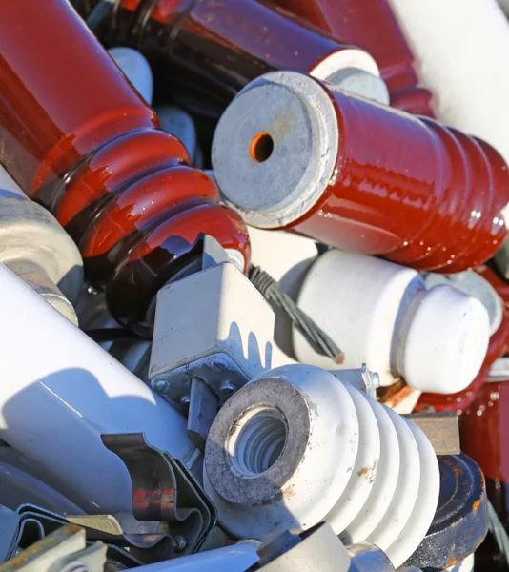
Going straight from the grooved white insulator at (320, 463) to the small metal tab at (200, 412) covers 98 mm.
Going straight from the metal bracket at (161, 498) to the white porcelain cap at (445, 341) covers 298 mm.
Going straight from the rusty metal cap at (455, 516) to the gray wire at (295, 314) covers 171 mm.
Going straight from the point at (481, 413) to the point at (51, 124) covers 406 mm.
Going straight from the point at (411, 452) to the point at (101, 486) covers 156 mm.
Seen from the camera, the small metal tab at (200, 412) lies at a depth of 661 mm.
